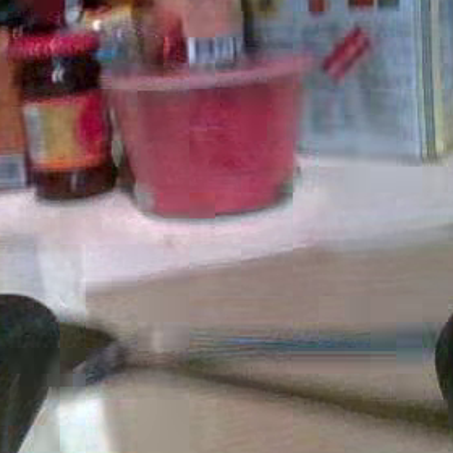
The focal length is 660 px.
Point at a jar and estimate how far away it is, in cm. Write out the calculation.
Location: (65, 115)
Edge pixels: (52, 32), (74, 198)
Span in the image = sqrt((74 - 52)**2 + (198 - 32)**2) = 167 px
True span ~ 10.6 cm
Depth = focal length * true span / span in the image = 660 * 10.6 / 167 = 41.9 cm
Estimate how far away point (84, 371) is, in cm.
24.2
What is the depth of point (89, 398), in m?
0.23
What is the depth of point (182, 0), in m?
0.36
